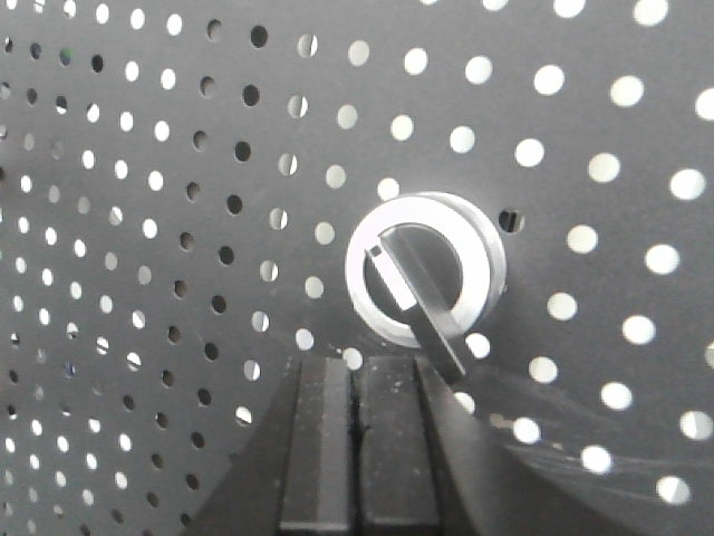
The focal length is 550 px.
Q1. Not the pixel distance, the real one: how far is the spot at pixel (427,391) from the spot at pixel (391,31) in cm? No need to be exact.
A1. 10 cm

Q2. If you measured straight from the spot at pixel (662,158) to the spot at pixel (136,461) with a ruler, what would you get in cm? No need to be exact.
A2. 20 cm

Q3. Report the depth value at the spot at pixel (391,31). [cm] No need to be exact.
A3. 15 cm

